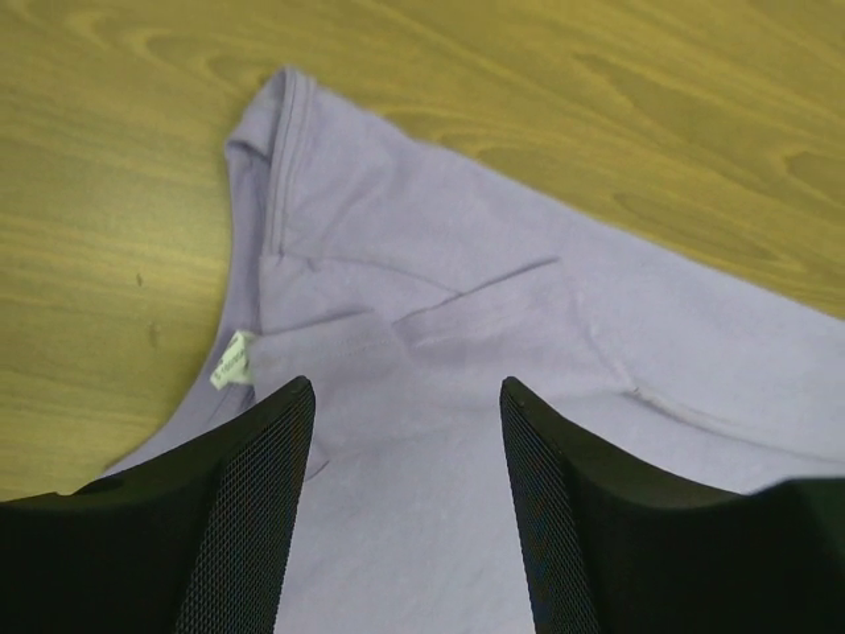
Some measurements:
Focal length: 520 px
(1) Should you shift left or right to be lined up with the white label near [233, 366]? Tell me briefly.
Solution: Going by the photo, left.
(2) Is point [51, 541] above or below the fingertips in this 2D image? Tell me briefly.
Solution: Point [51, 541] appears below the fingertips in the 2D image.
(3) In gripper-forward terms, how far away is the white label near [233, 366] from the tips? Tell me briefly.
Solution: The white label near [233, 366]: 6.4 cm.
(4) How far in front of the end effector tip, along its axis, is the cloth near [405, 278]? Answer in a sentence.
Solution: I'd say 11.6 cm.
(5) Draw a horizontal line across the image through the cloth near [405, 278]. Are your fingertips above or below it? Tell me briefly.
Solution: In the image, the fingertips are below the cloth near [405, 278].
